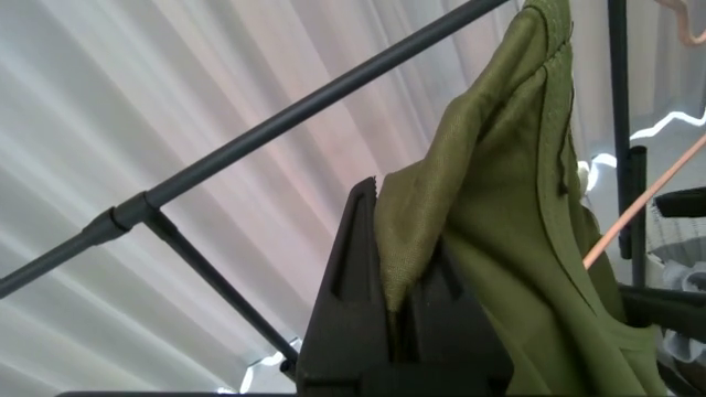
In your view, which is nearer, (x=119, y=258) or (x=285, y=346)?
(x=285, y=346)

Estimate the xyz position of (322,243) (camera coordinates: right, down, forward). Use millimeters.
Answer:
(-119, 168, 1385)

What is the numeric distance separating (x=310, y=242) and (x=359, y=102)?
0.56m

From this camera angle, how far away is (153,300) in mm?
1272

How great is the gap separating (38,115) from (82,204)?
0.27 meters

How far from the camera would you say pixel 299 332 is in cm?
152.4

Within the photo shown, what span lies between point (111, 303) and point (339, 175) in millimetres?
903

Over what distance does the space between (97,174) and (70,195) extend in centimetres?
10.1

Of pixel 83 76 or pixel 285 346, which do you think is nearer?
pixel 285 346

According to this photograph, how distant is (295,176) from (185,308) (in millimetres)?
666

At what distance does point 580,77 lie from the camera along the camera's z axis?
1315 mm

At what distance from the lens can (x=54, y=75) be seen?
34.99 inches

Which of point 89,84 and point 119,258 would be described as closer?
point 89,84

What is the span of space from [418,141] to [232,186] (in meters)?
0.67

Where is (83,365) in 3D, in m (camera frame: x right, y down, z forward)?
(-0.969, 0.594, 1.250)

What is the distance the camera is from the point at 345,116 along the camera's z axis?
1.18m

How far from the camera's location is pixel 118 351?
1277 mm

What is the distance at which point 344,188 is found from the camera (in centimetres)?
129.5

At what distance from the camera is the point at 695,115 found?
1.56m

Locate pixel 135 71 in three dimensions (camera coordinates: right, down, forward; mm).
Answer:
(-589, -349, 943)

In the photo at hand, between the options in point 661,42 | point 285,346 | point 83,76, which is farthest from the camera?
point 661,42

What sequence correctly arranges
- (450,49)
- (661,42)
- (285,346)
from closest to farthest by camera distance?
(285,346), (450,49), (661,42)

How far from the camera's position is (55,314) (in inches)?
45.11
